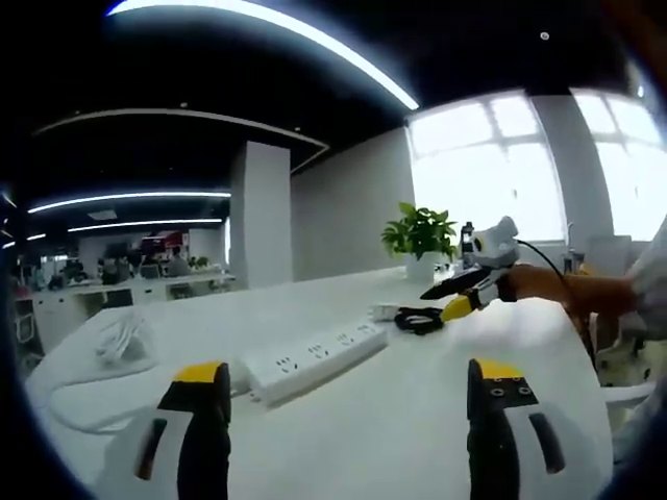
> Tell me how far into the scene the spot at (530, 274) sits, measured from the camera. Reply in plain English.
Close to 252 millimeters.
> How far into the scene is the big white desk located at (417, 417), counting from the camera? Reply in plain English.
Approximately 145 millimeters.
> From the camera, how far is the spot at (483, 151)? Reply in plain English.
Approximately 1792 millimeters.
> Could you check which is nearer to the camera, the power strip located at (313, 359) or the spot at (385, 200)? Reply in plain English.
Should be the power strip located at (313, 359).
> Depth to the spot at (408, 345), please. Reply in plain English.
I'd say 303 millimeters.
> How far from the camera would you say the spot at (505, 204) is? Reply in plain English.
About 1721 millimeters from the camera.
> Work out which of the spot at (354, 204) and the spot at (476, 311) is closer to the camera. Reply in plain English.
The closer one is the spot at (476, 311).
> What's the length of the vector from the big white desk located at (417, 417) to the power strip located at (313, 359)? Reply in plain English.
Roughly 129 millimeters.
